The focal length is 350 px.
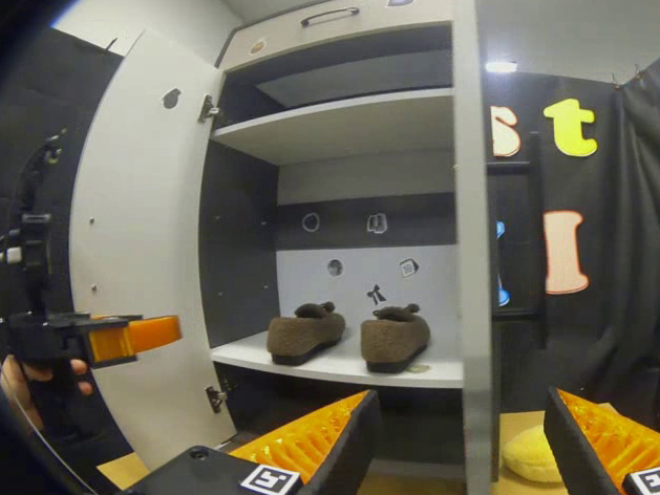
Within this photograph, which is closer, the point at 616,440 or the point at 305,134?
the point at 616,440

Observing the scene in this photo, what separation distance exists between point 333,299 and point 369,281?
0.11m

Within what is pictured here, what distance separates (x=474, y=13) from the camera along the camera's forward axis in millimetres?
379

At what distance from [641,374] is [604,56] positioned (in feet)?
4.68

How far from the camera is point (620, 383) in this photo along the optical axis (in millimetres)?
710

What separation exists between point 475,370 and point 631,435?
314mm

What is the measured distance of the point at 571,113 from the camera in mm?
898

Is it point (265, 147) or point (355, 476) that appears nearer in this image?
point (355, 476)

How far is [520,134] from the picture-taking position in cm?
97.1

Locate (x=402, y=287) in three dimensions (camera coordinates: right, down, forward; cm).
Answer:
(15.7, 10.0, 71.7)

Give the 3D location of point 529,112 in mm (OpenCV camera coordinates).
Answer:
(668, -577, 965)

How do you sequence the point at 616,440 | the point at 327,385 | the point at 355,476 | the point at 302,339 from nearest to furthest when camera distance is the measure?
1. the point at 616,440
2. the point at 355,476
3. the point at 302,339
4. the point at 327,385

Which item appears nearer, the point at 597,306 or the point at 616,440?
the point at 616,440

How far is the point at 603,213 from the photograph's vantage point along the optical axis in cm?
82.7

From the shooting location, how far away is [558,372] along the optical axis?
848mm

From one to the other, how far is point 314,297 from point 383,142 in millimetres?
432

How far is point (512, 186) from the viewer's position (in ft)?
3.17

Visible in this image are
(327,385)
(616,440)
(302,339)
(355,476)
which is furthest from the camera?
(327,385)

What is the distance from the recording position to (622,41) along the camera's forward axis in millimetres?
715

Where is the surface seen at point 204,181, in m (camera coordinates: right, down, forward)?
(-0.258, -0.138, 0.617)

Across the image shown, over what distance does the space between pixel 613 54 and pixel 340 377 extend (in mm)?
1558

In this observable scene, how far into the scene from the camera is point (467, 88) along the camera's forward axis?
1.206 ft

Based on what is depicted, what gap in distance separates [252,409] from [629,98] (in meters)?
1.62
